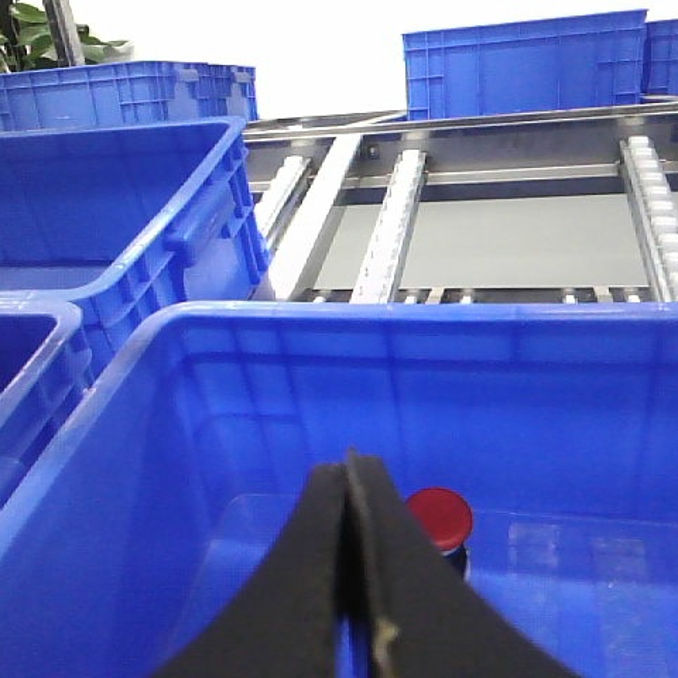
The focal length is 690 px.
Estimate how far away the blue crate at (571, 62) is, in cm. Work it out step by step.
Real span ≈ 42.7 cm
Edge pixels: (407, 74), (642, 56)
Apparent span = sqrt((642 - 407)^2 + (74 - 56)^2) = 236 px
Depth = focal length * real span / apparent span = 690 * 42.7 / 236 = 124.8 cm
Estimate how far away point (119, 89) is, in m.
1.487
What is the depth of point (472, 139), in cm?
100.9
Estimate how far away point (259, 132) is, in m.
1.124
